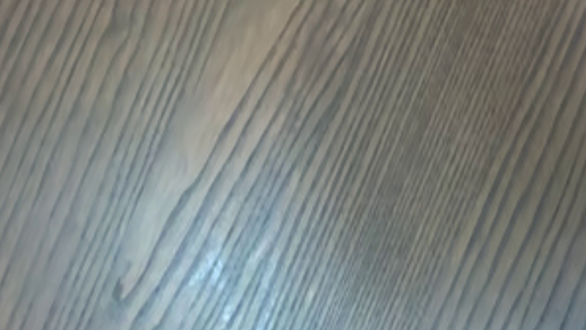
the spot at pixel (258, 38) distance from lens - 14.0 inches
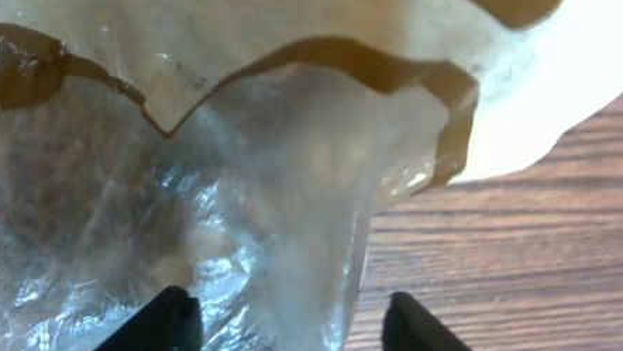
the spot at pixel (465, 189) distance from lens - 5.2 inches
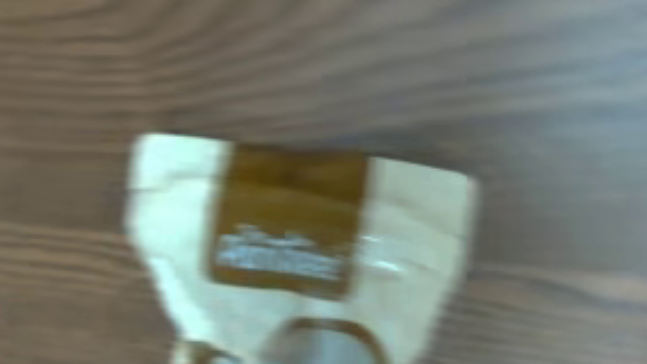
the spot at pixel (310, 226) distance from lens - 12.2 inches
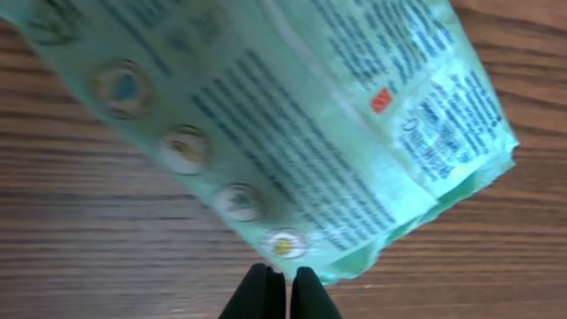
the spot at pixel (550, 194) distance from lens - 6.2 inches
